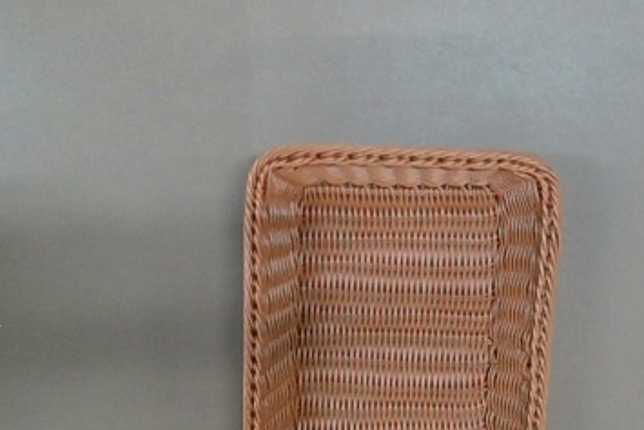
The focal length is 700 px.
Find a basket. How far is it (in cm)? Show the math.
Location: (398, 351)
Edge pixels: (246, 348), (548, 358)
Span in pixels = sqrt((548 - 246)^2 + (358 - 348)^2) = 302 px
Physical span ≈ 24.0 cm
Depth = focal length * physical span / span in pixels = 700 * 24.0 / 302 = 55.6 cm
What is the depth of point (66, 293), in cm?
60.1
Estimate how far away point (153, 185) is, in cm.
58.9
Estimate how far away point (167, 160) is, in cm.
58.6
